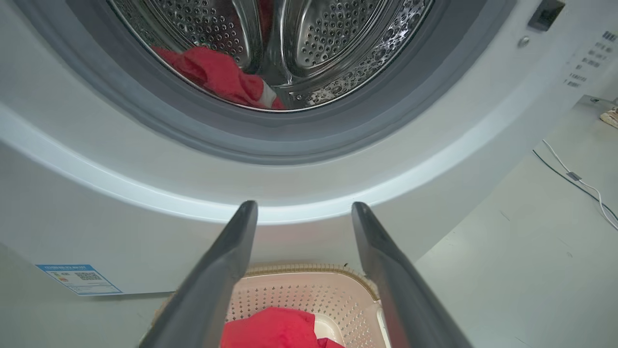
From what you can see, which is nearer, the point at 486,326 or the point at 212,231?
the point at 212,231

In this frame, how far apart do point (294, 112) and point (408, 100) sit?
4.58 inches

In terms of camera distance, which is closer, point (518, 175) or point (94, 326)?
point (94, 326)

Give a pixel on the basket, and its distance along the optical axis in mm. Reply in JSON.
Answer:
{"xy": [300, 289], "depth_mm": 339}

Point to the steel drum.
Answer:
(338,43)

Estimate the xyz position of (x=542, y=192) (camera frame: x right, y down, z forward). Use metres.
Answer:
(0.820, 0.082, 0.807)

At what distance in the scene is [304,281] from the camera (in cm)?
32.5

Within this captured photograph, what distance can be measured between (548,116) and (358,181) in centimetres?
18.8

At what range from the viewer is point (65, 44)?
0.424 ft

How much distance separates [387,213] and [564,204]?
93.8 cm

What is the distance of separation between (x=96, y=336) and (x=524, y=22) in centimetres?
60.1

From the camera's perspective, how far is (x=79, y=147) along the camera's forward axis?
17.7 centimetres

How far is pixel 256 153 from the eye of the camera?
0.216 meters

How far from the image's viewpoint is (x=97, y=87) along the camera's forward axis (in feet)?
0.492

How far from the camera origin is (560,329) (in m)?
0.460

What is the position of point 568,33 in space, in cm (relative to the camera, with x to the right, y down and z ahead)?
(19.8, -10.5, 16.7)

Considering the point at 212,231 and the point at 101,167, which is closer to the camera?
the point at 101,167

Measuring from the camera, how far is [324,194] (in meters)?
0.268

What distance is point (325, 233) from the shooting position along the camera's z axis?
297 mm
